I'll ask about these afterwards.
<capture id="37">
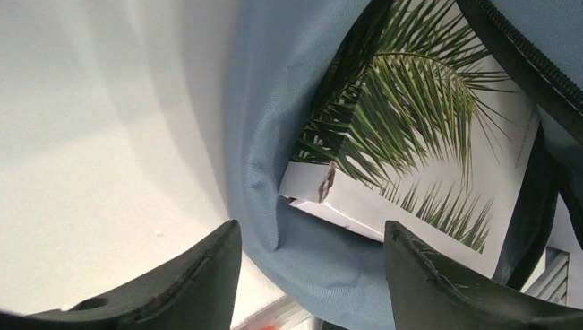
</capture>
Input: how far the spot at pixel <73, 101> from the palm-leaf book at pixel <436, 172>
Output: about 18.7 cm
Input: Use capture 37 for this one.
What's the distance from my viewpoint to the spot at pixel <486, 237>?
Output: about 25.5 cm
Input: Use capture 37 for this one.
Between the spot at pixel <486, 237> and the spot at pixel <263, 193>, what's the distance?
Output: about 16.6 cm
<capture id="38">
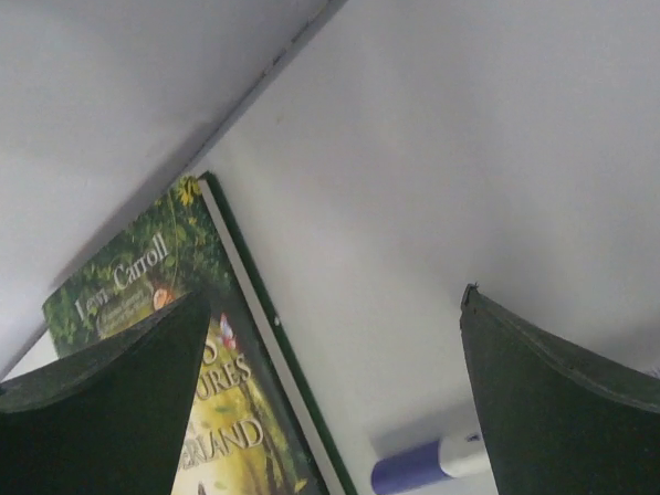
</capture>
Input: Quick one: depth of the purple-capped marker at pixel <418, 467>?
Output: about 16.4 cm
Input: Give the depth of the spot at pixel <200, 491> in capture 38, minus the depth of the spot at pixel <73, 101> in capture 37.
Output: 4.2 cm
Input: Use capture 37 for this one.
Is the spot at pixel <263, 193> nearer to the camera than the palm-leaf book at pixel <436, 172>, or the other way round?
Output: the spot at pixel <263, 193>
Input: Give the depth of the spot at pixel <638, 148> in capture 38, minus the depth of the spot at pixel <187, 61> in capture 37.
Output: -7.4 cm
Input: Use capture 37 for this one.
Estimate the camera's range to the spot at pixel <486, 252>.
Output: about 25.6 cm
